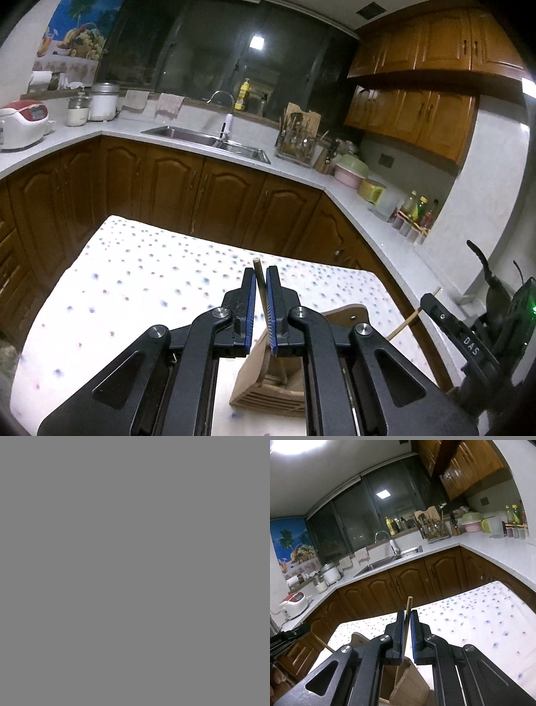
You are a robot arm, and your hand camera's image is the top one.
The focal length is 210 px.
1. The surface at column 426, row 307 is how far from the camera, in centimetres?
15.3
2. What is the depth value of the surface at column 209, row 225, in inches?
49.8
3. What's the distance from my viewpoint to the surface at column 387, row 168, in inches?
52.7
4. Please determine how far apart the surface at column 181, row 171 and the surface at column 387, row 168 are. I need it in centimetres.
145.3
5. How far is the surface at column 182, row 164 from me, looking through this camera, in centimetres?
106.1
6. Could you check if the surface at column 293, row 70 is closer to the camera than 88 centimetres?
Nope
